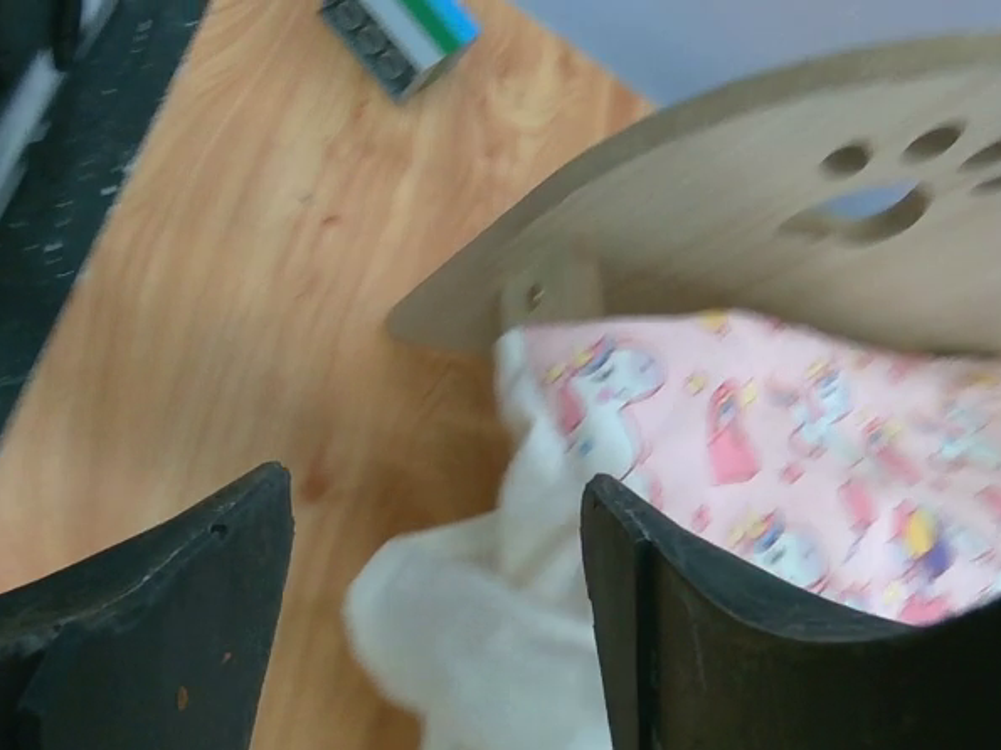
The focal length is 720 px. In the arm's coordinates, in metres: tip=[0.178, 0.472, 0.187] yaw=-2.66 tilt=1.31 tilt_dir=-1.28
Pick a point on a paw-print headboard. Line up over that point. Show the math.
Paw-print headboard: pixel (835, 221)
Going straight down, the gripper lands at: (207, 576)
Offset right in the picture: about 0.169 m
Offset up in the picture: about 0.125 m
Picture right, in the arm's axes = (cos(yaw), sin(yaw)) = (cos(-2.66), sin(-2.66)) = (-0.886, -0.463)
Picture up, in the arm's axes = (-sin(yaw), cos(yaw)) = (0.463, -0.886)
Move = offset right * picture right + offset up * picture up = 0.169 * (-0.886, -0.463) + 0.125 * (0.463, -0.886) = (-0.092, -0.189) m
New position = tip + move = (0.178, 0.472) + (-0.092, -0.189) = (0.086, 0.283) m
Distance to move = sqrt((-0.092)^2 + (-0.189)^2) = 0.210 m
Lined up already (within 0.02 m)? 0.210 >= 0.02, so no
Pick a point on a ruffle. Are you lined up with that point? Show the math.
Ruffle: pixel (500, 639)
Going straight down, the gripper lands at: (207, 576)
Offset right in the picture: about 0.048 m
Offset up in the picture: about -0.027 m
Picture right, in the arm's axes = (cos(yaw), sin(yaw)) = (cos(-2.66), sin(-2.66)) = (-0.886, -0.463)
Picture up, in the arm's axes = (-sin(yaw), cos(yaw)) = (0.463, -0.886)
Move = offset right * picture right + offset up * picture up = 0.048 * (-0.886, -0.463) + (-0.027) * (0.463, -0.886) = (-0.055, 0.002) m
New position = tip + move = (0.178, 0.472) + (-0.055, 0.002) = (0.123, 0.474) m
Distance to move = sqrt((-0.055)^2 + 0.002^2) = 0.055 m
Lined up (within 0.02 m)? 0.055 >= 0.02, so no
